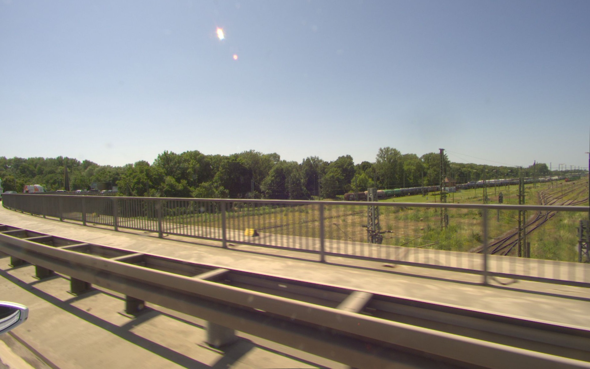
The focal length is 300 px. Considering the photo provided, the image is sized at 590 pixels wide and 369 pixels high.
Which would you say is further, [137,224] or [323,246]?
[323,246]

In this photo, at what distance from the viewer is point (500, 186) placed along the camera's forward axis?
46.2 meters

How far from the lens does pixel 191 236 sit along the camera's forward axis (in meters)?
6.96

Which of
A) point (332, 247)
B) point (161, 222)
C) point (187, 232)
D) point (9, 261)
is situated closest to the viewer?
point (9, 261)

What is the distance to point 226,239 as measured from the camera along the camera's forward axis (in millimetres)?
6383

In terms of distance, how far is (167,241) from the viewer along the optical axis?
7.22 m

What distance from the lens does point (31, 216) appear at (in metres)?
13.7

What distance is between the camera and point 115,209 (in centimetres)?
903

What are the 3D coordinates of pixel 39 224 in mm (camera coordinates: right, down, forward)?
(-8945, 1152, 10557)

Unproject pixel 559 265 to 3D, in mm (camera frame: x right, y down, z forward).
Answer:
(27637, 7567, 31562)

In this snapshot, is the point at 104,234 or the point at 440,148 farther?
the point at 440,148

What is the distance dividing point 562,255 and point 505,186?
1342 centimetres

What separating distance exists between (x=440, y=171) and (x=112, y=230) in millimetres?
52885

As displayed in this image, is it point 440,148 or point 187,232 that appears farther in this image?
point 440,148

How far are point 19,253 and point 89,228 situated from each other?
18.3 feet

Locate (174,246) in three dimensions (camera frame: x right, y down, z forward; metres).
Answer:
(-2.67, 1.19, 6.65)

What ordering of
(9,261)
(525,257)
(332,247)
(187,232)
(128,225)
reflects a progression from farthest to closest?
(332,247), (525,257), (128,225), (187,232), (9,261)

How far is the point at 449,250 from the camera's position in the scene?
130 feet

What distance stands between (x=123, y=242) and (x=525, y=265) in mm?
35991

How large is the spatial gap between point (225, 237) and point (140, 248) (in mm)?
1854

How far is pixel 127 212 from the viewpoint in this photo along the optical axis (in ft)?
28.3

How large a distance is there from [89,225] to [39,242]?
239 inches

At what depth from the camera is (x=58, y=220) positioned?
11821 millimetres
